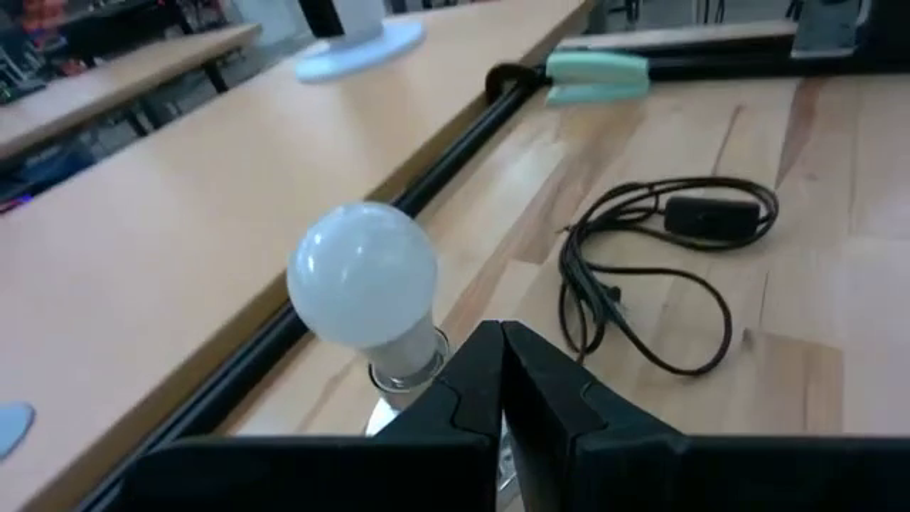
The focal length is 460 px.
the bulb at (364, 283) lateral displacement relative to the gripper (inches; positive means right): -1.8
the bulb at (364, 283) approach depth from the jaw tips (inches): 2.5
